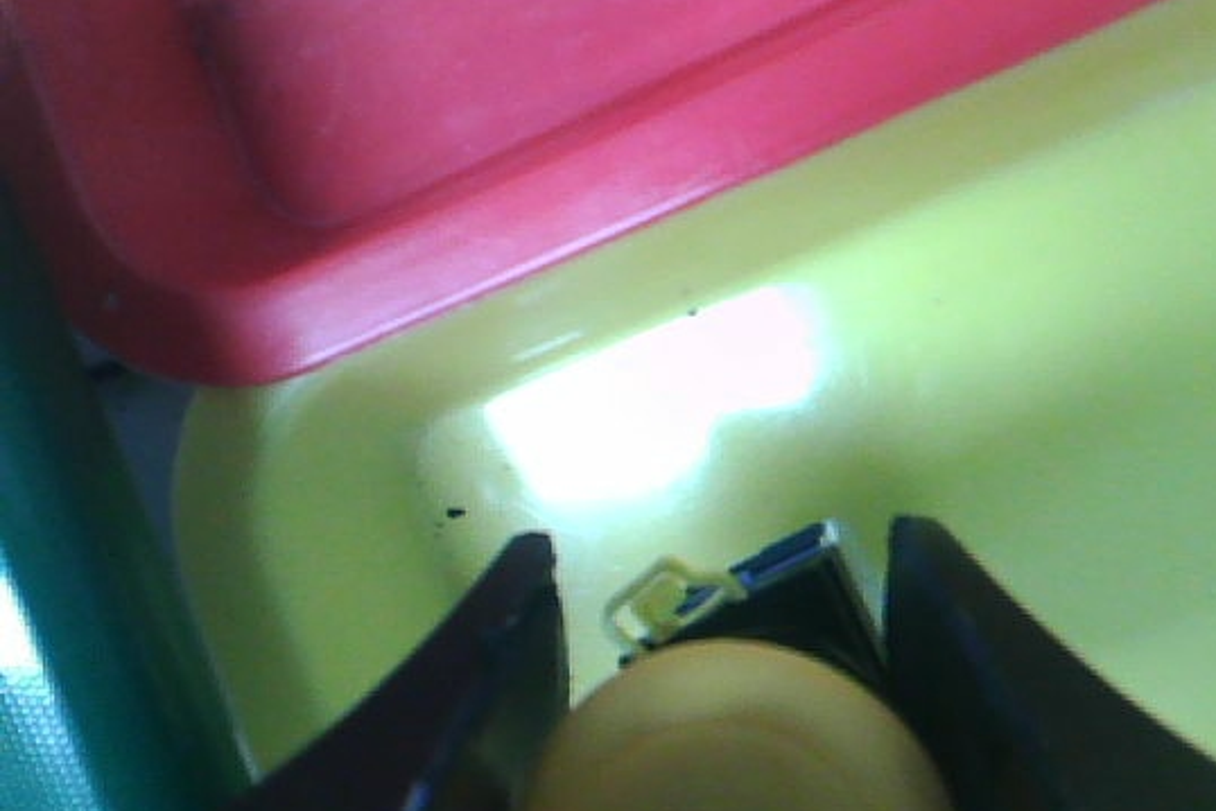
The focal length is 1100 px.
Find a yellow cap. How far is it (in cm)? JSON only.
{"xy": [726, 760], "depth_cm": 8.6}
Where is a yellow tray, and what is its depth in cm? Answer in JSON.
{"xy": [1108, 312], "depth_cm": 16.2}
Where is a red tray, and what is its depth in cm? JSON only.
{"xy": [324, 93], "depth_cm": 17.8}
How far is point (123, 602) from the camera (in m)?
0.128
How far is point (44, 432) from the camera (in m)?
0.128
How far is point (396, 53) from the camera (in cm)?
17.6
